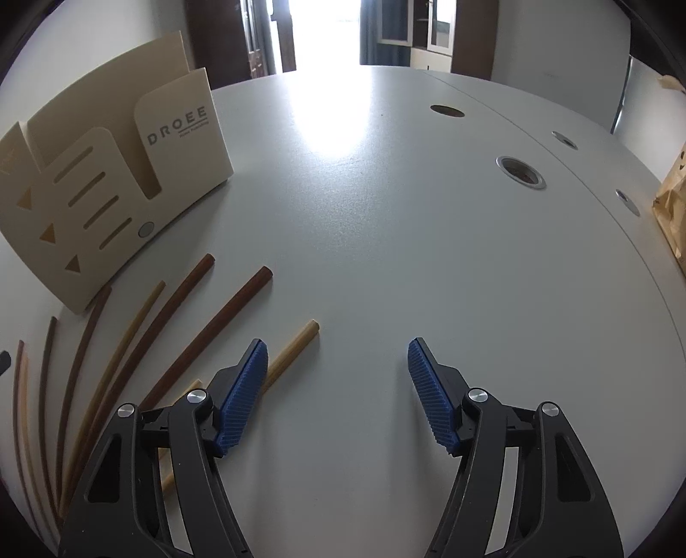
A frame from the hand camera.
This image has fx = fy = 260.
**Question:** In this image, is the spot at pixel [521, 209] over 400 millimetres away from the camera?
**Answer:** no

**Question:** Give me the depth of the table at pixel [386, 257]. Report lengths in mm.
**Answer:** 170 millimetres

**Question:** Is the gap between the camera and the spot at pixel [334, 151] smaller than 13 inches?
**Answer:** yes

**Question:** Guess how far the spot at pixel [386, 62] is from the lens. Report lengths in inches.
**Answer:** 85.4 inches

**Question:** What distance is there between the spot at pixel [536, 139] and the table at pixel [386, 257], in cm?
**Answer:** 41.5 centimetres

